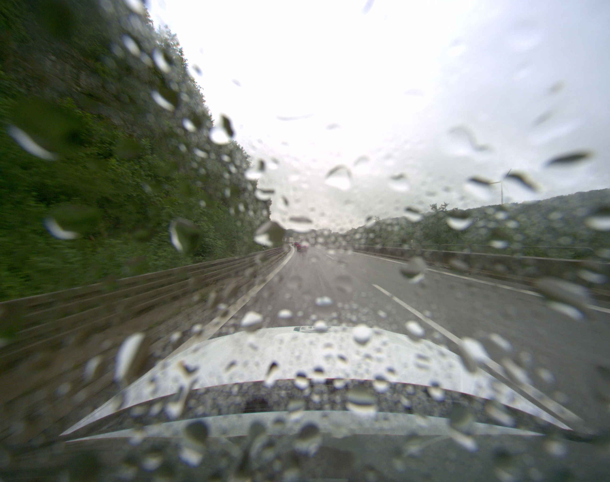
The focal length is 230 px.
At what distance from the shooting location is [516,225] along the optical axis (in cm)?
2482

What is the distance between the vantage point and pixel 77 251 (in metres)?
4.10

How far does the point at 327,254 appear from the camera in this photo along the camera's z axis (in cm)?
2583

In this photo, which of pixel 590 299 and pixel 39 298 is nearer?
pixel 39 298

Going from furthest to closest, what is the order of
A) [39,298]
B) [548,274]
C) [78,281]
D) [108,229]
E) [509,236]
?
[509,236]
[548,274]
[108,229]
[78,281]
[39,298]

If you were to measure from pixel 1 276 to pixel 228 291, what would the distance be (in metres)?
4.33

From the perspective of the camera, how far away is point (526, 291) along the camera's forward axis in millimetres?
6477

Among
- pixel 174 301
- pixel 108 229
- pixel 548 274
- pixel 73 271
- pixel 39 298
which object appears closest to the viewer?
pixel 39 298

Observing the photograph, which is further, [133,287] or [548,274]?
[548,274]

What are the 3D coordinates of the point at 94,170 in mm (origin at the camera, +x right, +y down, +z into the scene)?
(-5403, -1701, 5731)

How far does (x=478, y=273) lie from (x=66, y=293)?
12.6m

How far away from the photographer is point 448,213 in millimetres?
32355

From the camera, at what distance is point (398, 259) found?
1779 centimetres

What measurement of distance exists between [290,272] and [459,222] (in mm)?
29004

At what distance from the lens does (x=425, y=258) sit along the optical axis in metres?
15.3

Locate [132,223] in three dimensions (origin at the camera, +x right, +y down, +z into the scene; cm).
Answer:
(-592, -52, 764)

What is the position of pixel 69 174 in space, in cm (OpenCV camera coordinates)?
(-575, -154, 546)

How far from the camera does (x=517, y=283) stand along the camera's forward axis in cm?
776

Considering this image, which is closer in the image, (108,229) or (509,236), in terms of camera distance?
(108,229)

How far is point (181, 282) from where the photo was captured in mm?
5574

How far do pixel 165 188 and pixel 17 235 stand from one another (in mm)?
7023

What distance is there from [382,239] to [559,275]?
96.0ft

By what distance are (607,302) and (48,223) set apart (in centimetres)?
1195
